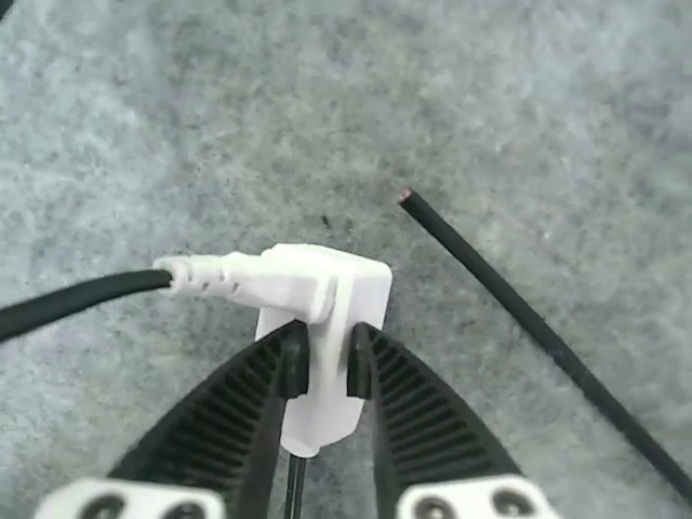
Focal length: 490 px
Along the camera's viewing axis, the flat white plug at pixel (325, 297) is 0.12 m out.
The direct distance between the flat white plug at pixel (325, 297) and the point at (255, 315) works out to 0.04 m.
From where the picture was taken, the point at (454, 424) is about 0.09 m away.
